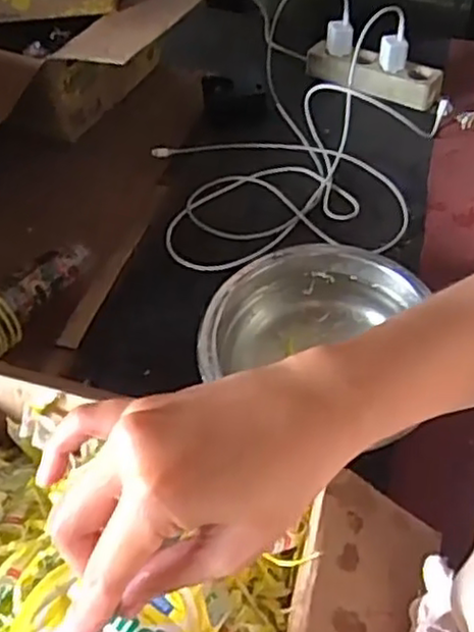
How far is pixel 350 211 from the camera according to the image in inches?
32.49

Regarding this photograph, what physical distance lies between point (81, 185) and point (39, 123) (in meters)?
0.10

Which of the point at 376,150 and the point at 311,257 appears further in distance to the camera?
the point at 376,150

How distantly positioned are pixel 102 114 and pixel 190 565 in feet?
2.74

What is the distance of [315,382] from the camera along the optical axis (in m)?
0.28

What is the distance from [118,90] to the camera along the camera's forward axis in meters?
0.99

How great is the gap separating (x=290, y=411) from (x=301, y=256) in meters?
0.46

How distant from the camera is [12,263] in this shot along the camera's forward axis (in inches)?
32.66

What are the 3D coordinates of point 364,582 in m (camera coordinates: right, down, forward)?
(0.086, 0.177, 0.491)

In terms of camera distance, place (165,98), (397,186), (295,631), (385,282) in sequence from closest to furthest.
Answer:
(295,631), (385,282), (397,186), (165,98)

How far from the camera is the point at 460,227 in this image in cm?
82.2

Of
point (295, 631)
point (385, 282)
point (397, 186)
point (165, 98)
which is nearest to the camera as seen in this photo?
point (295, 631)

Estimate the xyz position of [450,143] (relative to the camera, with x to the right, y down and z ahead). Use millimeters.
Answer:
(291, -236, 927)

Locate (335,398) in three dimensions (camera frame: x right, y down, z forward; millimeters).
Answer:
(38, 31, 273)

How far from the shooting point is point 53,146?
0.92m

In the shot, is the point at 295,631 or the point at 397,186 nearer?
the point at 295,631

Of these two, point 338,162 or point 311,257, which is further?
point 338,162

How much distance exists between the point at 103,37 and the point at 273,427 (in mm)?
719

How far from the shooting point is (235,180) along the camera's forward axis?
89.0 cm

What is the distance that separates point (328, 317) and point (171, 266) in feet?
0.63

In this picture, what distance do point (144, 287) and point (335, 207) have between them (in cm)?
24.8

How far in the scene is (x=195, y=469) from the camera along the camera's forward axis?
24.2 centimetres

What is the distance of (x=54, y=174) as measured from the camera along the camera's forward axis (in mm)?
882
